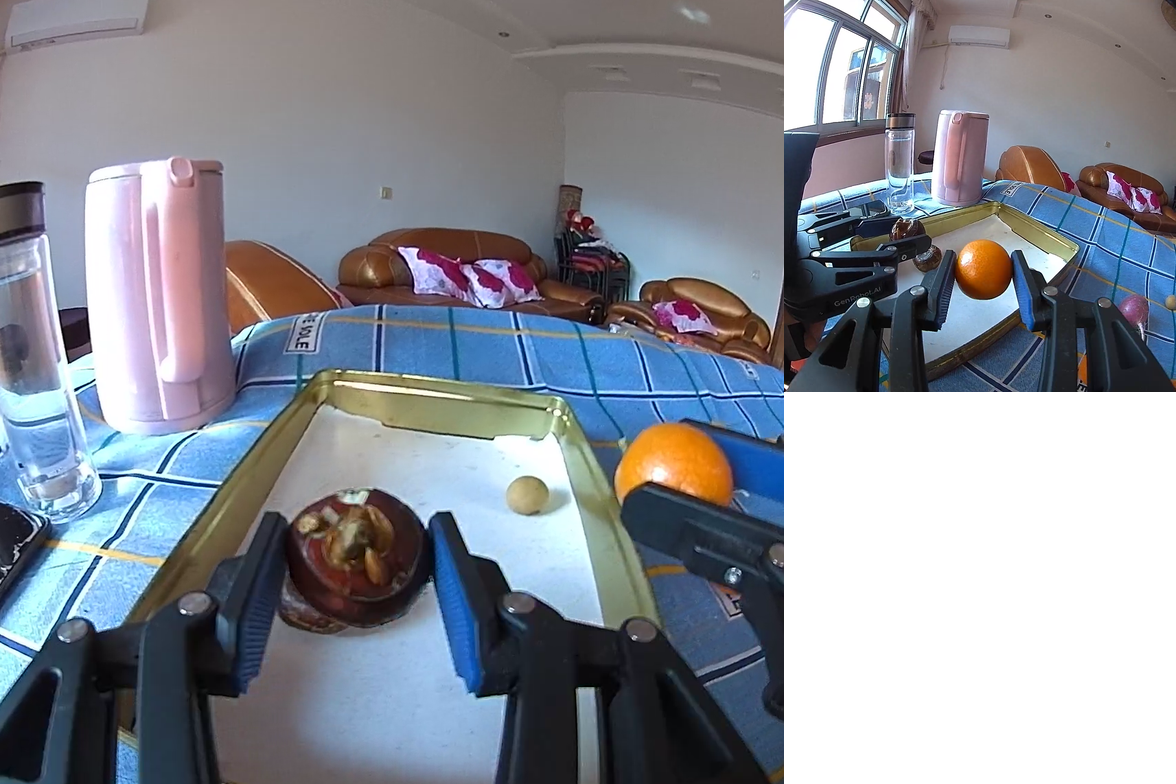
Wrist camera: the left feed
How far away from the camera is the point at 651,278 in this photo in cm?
360.2

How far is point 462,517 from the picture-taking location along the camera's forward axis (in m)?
0.245

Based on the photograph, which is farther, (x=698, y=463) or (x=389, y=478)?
(x=389, y=478)

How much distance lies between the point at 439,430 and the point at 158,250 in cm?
25.0

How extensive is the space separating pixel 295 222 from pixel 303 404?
246.7 centimetres

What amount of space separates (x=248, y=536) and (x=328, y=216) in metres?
2.690

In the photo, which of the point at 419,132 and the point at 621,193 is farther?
the point at 621,193

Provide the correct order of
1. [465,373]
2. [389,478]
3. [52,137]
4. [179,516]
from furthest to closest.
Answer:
[52,137], [465,373], [389,478], [179,516]

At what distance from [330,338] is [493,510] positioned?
249 millimetres

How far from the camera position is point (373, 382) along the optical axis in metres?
0.327

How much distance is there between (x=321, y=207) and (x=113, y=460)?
2588mm

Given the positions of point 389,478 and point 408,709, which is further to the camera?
point 389,478

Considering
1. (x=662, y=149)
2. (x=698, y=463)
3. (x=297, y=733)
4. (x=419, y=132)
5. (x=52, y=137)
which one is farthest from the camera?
(x=662, y=149)

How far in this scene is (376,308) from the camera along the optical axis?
469 millimetres

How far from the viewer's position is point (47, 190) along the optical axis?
1422mm

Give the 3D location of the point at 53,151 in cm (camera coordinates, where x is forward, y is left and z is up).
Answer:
(135.6, 168.2, 129.0)

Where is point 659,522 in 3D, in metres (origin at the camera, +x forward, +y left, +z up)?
(0.091, -0.072, -0.033)

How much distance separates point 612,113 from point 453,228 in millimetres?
2566

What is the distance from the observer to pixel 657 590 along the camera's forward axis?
0.622ft

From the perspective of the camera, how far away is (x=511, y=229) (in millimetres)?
3734

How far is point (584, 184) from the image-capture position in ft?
12.872

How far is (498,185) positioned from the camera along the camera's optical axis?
3444mm

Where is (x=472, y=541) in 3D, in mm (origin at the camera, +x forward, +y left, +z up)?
(227, -47, -84)
